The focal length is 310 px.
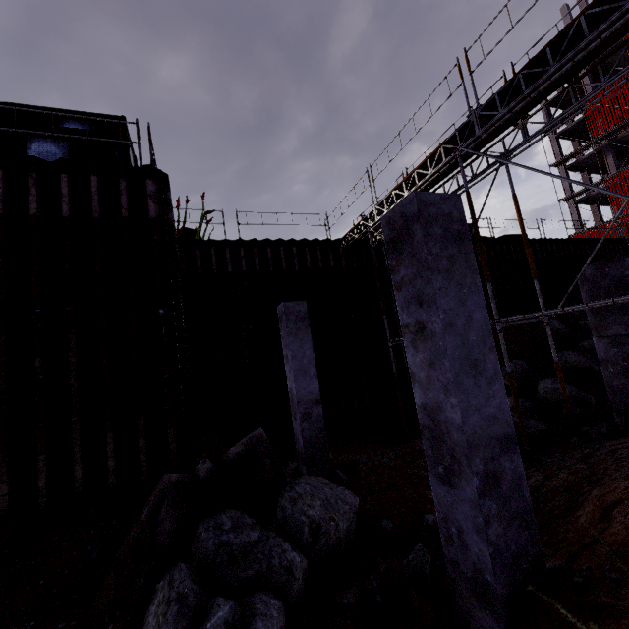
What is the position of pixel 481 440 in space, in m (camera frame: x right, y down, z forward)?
(1.49, 1.13, 2.82)

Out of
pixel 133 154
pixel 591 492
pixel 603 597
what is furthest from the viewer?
pixel 133 154

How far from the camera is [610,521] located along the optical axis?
337 centimetres

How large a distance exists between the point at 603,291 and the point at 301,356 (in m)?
6.72

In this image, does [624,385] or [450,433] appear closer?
[450,433]

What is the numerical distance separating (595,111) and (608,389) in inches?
1541

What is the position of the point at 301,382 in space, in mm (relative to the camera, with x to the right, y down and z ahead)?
(-315, 1623, 7473)

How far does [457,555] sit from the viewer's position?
117 inches

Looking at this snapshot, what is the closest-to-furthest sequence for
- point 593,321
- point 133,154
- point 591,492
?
point 591,492
point 593,321
point 133,154

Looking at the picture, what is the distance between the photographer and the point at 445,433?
2980 millimetres

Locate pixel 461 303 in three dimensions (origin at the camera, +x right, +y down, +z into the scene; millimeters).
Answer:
(1415, -109, 3029)

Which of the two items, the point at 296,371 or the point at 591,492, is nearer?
the point at 591,492

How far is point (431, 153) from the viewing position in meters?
7.88

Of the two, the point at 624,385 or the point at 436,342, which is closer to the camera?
the point at 436,342

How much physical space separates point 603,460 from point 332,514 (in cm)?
432

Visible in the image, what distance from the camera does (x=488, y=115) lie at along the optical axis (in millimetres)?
6918

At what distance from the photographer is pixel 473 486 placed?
2.73m

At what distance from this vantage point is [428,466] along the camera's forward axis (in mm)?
3244

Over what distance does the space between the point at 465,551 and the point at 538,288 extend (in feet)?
20.8

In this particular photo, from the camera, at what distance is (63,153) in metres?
8.53

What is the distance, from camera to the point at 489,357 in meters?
3.03

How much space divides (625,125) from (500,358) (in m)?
32.7

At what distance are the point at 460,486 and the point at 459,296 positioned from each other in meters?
1.76
